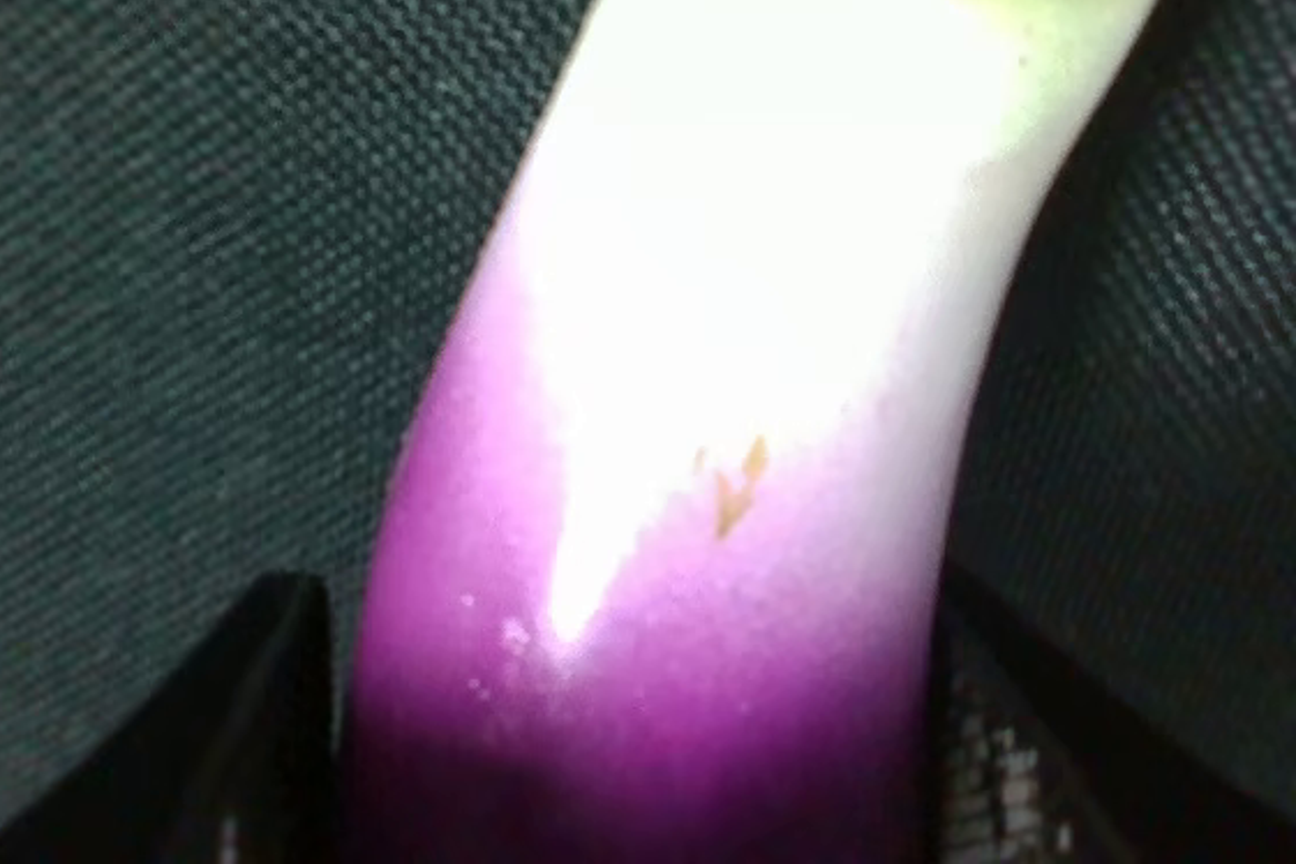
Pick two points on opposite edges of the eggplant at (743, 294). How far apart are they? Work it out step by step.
True size ≈ 3.2 cm
Edges: (498, 223), (979, 363)
Apparent size = sqrt((979 - 498)^2 + (363 - 223)^2) = 501 px
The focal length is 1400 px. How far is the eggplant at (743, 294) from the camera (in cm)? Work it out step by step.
Distance = focal length * true size / apparent size = 1400 * 3.2 / 501 = 8.9 cm
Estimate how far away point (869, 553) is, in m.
0.09
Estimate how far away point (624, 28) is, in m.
0.09
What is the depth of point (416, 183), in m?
0.13
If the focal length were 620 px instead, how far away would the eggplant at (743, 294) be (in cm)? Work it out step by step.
Distance = focal length * true size / apparent size = 620 * 3.2 / 501 = 4.0 cm
